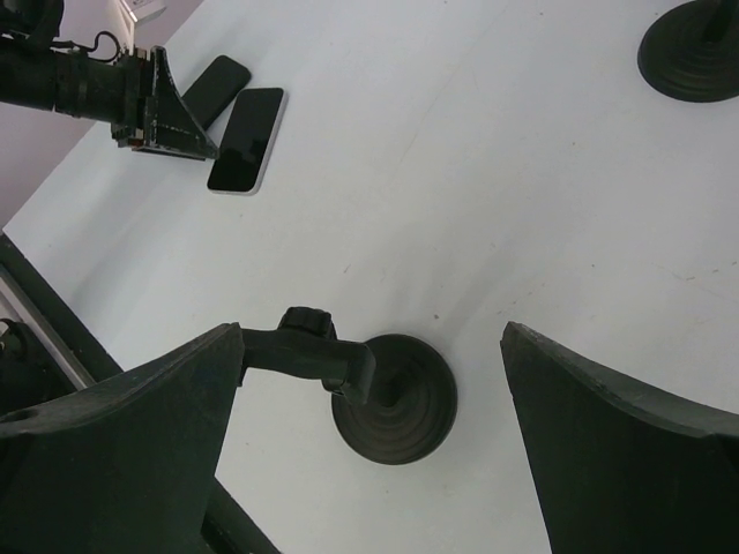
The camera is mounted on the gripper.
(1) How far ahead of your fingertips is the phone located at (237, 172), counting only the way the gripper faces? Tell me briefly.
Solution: The phone located at (237, 172): 14.2 inches.
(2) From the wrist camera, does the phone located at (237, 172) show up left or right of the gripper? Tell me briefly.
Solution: Left, that's it.
